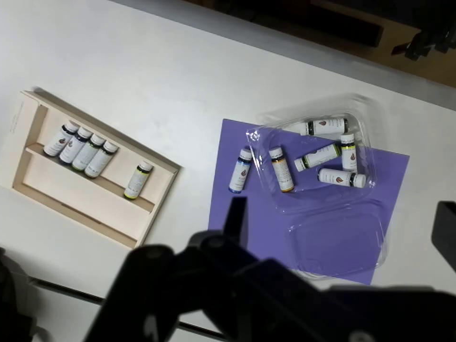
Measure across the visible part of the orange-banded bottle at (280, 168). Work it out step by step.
True span ≈ 8.0 cm
Edges: (274, 147), (288, 191)
Apparent span = sqrt((288 - 274)^2 + (191 - 147)^2) = 46 px
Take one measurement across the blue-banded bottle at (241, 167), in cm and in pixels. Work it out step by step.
True span ≈ 8.2 cm
Edges: (234, 192), (248, 148)
Apparent span = sqrt((248 - 234)^2 + (192 - 148)^2) = 46 px
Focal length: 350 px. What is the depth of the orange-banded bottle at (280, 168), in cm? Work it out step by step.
Distance = focal length * true span / apparent span = 350 * 8.0 / 46 = 60.9 cm
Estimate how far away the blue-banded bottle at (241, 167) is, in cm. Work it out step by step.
Distance = focal length * true span / apparent span = 350 * 8.2 / 46 = 62.4 cm
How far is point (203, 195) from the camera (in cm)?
64.2
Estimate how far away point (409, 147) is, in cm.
59.6
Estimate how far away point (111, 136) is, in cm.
60.6
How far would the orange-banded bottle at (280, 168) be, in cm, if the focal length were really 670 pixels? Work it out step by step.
Distance = focal length * true span / apparent span = 670 * 8.0 / 46 = 116.5 cm
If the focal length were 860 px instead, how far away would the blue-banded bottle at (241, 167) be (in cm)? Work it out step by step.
Distance = focal length * true span / apparent span = 860 * 8.2 / 46 = 153.3 cm
